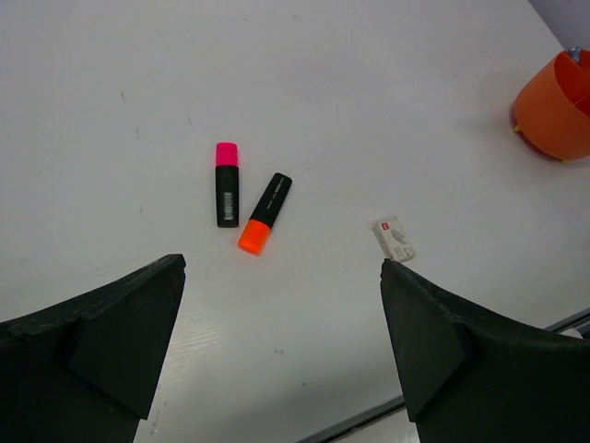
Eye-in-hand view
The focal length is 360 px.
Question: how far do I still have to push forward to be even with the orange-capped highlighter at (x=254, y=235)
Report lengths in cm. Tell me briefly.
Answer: The approach-axis offset between the TCP and the orange-capped highlighter at (x=254, y=235) is 15.9 cm.

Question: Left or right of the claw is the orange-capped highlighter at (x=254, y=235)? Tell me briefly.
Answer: Relative to the end effector, the orange-capped highlighter at (x=254, y=235) falls on the left.

